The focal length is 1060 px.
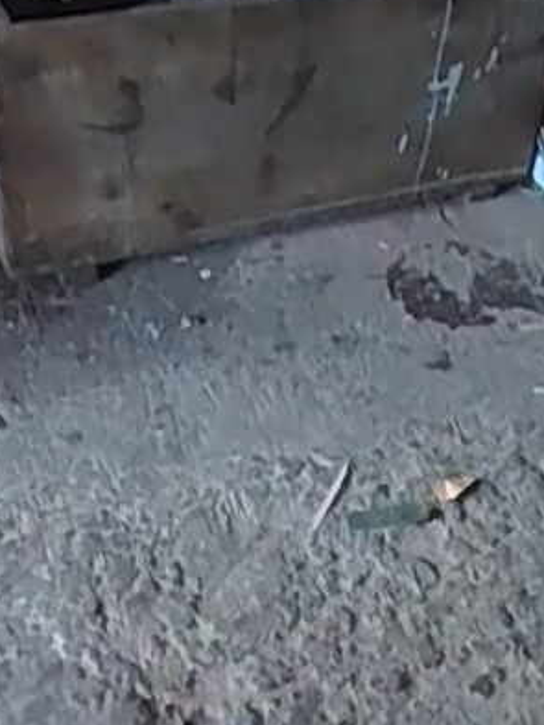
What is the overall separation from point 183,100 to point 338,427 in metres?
0.269

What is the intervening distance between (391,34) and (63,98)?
0.279m

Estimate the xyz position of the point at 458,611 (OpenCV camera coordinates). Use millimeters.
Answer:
(124, 165, 688)

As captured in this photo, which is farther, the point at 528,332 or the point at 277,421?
the point at 528,332

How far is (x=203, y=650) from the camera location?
656mm

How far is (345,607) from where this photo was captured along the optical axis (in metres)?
0.688

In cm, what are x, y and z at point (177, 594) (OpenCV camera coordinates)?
(-6.2, 15.2, 68.7)

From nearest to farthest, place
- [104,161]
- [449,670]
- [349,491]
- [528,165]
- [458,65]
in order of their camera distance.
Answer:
[449,670], [349,491], [104,161], [458,65], [528,165]

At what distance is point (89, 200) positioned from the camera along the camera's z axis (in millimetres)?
842

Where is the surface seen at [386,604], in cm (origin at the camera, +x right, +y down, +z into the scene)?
(7.6, 16.0, 68.9)

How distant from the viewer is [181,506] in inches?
28.90

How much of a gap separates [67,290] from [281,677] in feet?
1.274

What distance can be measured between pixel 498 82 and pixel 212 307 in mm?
327

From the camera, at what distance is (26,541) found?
0.702m

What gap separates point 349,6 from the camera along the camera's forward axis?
866 mm

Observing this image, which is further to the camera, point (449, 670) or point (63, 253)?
point (63, 253)

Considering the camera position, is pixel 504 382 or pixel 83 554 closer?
pixel 83 554

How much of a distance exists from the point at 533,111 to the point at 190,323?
390 mm

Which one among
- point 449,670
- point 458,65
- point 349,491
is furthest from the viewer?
point 458,65

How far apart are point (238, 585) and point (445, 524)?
0.154 m

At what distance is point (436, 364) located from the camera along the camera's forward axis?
2.822 ft

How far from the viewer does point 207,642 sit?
2.164ft

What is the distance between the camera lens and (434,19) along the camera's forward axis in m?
0.894
